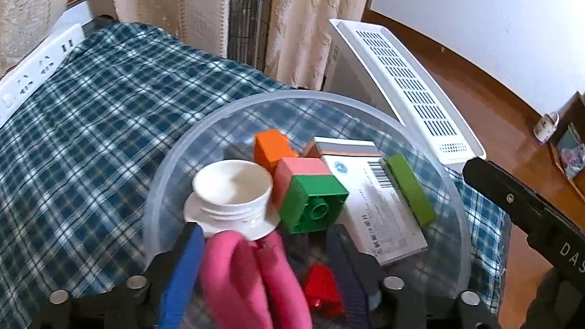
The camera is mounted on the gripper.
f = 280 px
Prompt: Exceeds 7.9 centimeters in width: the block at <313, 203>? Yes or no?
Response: no

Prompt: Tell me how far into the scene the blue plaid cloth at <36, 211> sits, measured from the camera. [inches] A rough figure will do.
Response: 7 inches

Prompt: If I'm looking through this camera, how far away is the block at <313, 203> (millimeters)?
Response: 161 millimeters

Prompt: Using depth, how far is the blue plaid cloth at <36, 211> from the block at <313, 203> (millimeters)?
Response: 224 millimeters

